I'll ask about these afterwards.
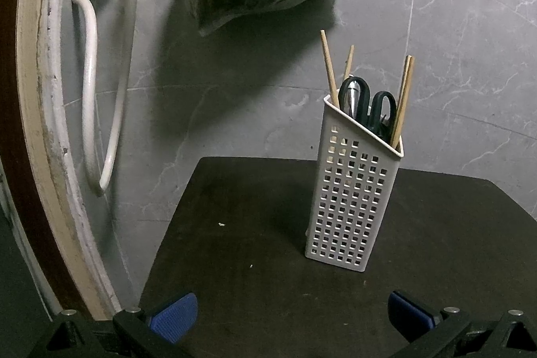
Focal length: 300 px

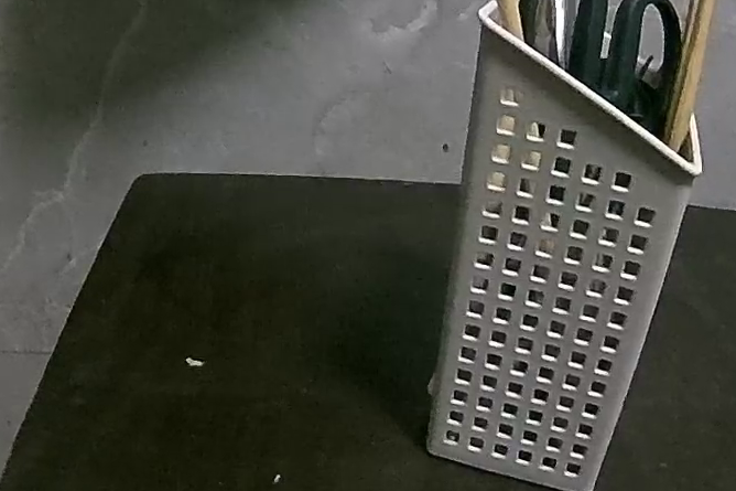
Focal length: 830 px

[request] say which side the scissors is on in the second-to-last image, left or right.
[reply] right
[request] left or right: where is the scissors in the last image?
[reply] right
